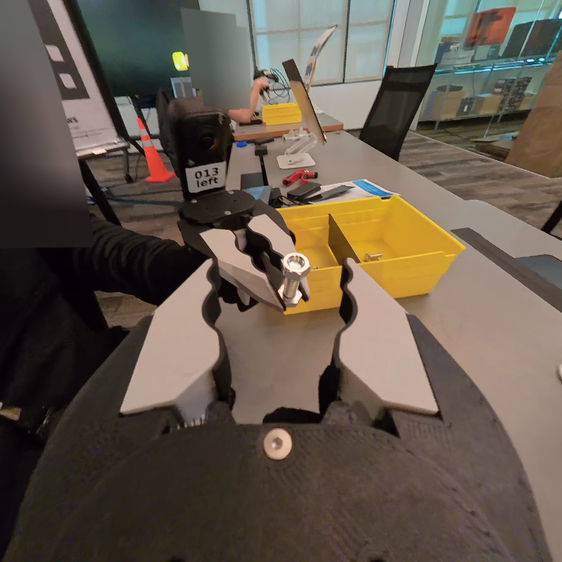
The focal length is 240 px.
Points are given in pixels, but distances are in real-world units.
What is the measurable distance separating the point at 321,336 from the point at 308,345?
1.05 inches

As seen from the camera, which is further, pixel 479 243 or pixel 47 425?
pixel 479 243

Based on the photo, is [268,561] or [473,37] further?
[473,37]

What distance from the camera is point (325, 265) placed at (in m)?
0.501

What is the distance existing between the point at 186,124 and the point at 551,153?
3.660m

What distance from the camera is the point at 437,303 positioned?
1.322ft

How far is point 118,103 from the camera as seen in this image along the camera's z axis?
3.901 m

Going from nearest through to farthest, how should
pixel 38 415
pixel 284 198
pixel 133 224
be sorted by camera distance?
pixel 38 415 < pixel 284 198 < pixel 133 224

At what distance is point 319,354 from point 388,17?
576.5 cm

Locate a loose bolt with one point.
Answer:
(372, 257)

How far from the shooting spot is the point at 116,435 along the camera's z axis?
5.4cm

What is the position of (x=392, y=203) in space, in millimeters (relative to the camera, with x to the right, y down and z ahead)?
(239, -166, 503)

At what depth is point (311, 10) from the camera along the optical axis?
3640 mm

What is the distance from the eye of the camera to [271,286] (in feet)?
0.551

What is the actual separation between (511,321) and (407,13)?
5680 millimetres

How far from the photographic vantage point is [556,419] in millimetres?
264

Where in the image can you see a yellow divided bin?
(426,252)

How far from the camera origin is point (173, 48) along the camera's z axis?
261.5 centimetres

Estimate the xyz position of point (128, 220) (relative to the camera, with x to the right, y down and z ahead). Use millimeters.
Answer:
(-1543, -615, 2388)
